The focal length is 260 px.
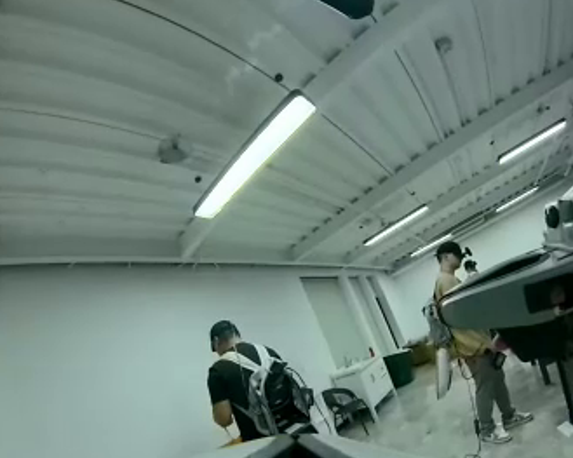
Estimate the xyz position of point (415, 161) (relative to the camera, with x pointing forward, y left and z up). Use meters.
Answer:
(3.321, -1.635, 0.936)

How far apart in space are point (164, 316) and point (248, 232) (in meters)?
1.51

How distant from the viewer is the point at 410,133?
2860 millimetres

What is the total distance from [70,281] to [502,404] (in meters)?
4.18

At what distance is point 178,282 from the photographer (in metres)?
2.96

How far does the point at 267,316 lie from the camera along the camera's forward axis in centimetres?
360.6

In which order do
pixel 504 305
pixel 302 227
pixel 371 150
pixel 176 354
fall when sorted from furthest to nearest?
pixel 302 227 → pixel 371 150 → pixel 176 354 → pixel 504 305

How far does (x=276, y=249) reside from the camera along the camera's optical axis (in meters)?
4.28

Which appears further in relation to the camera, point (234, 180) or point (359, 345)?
point (359, 345)

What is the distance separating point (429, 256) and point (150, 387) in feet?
17.62

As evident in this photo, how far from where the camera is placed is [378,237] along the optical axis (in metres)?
4.46

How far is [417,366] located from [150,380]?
563.8 centimetres

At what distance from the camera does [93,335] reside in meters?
1.95

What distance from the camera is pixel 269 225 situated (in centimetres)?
357.4

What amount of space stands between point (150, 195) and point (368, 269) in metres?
4.38

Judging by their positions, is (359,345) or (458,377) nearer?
(458,377)

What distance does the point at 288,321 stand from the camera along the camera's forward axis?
12.598 ft

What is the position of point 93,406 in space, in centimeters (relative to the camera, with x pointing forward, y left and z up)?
(155.2, 164.5, -135.2)

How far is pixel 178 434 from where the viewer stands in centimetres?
184.1

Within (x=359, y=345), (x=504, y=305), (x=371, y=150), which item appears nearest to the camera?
(x=504, y=305)

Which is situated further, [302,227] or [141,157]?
[302,227]

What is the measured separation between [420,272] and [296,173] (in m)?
3.81

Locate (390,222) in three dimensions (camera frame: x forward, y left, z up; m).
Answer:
(4.865, -1.947, 0.186)
